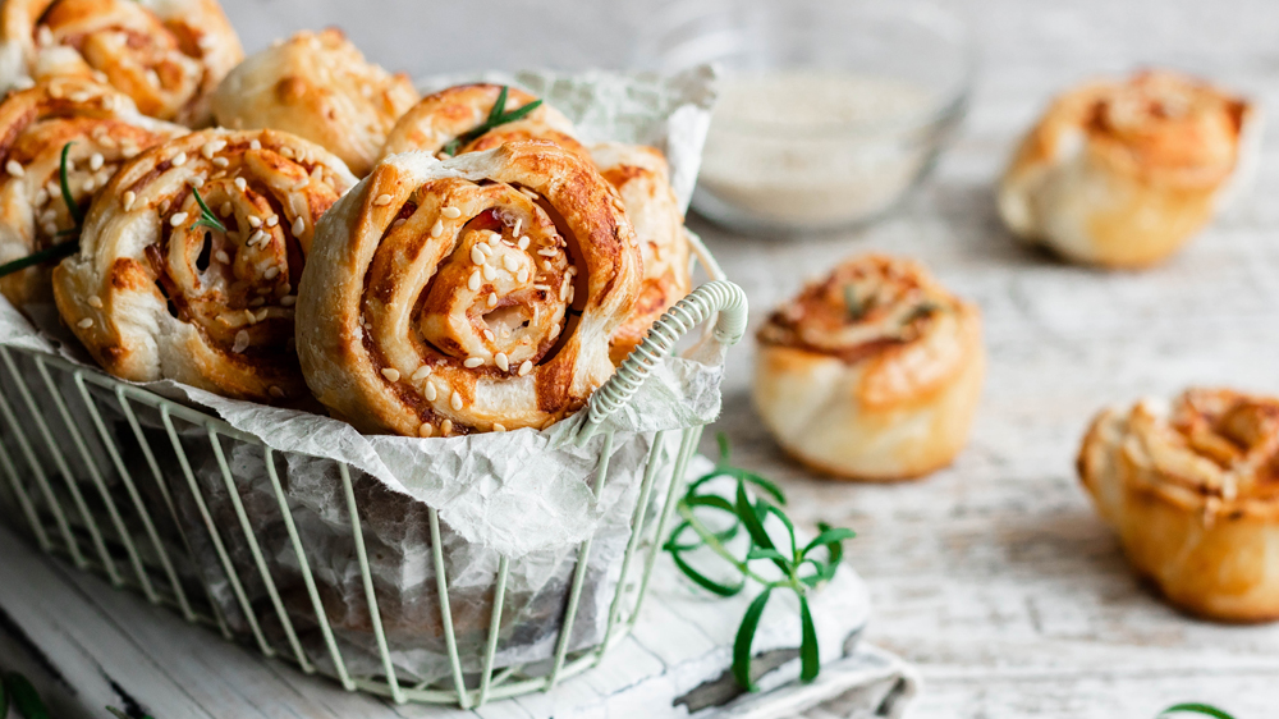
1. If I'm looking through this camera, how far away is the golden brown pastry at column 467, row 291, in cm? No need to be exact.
30
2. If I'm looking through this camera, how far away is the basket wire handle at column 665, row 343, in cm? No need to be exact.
30
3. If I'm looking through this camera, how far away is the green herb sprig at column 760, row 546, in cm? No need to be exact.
36
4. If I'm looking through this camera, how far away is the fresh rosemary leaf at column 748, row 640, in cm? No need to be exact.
36
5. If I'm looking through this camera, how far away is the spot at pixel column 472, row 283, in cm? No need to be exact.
30
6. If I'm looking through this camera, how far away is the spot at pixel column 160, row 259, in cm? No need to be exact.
32
